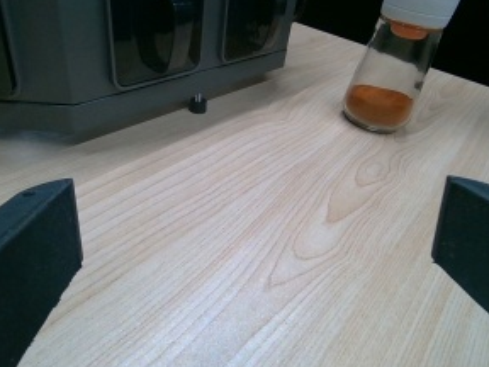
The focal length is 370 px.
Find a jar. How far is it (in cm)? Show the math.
Position in the image: (404, 50)
Opposite edges: (372, 37), (431, 60)
Apparent size = √((431 - 372)² + (60 - 37)²) = 63 px
True size ≈ 5.1 cm
Distance = focal length × true size / apparent size = 370 × 5.1 / 63 = 30.0 cm
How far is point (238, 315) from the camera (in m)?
0.171
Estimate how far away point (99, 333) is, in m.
0.155
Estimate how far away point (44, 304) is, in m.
0.083
